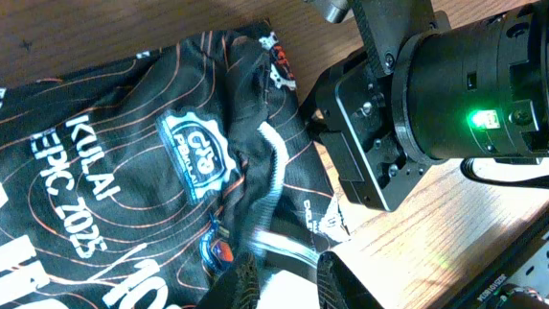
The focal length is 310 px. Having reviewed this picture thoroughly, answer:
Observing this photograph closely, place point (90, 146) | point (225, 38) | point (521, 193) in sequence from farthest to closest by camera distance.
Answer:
point (521, 193) > point (225, 38) > point (90, 146)

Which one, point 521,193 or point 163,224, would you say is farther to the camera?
point 521,193

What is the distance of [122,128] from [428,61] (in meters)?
0.152

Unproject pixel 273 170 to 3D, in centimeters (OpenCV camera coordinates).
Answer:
(0.0, 1.1, 21.0)

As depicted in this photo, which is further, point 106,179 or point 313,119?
point 313,119

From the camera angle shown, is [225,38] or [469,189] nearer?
[225,38]

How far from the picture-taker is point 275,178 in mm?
211

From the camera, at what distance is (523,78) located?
9.4 centimetres

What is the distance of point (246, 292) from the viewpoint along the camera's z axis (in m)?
0.076

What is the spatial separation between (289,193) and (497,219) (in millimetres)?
287

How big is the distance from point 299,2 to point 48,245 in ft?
0.706

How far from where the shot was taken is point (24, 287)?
0.151 m

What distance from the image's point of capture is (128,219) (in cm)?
17.0

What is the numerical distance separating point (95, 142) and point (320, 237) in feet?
0.540

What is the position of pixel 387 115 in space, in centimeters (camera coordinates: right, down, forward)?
(5.2, -1.8, 14.0)

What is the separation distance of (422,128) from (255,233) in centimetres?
13.4

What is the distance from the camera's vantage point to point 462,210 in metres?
0.323

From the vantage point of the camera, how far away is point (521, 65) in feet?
0.308

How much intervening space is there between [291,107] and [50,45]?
143mm

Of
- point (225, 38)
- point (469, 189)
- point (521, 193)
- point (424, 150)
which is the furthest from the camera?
point (521, 193)

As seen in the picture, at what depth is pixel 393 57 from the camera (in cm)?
13.2

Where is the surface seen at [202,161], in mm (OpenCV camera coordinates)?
(-42, 4, 187)

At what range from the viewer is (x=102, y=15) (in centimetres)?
18.4
